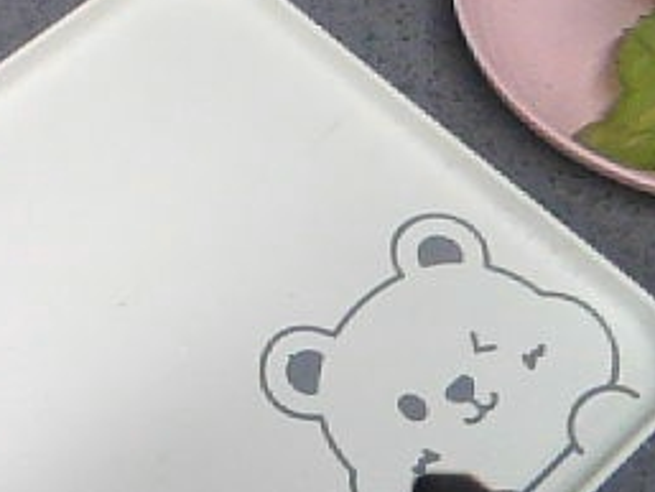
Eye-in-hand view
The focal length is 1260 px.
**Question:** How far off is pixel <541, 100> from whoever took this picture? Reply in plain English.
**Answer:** Around 505mm.

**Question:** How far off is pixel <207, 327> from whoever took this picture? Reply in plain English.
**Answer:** Around 442mm.

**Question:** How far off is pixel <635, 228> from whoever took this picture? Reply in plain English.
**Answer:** Around 487mm.

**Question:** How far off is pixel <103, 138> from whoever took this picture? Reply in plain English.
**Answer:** Around 474mm.

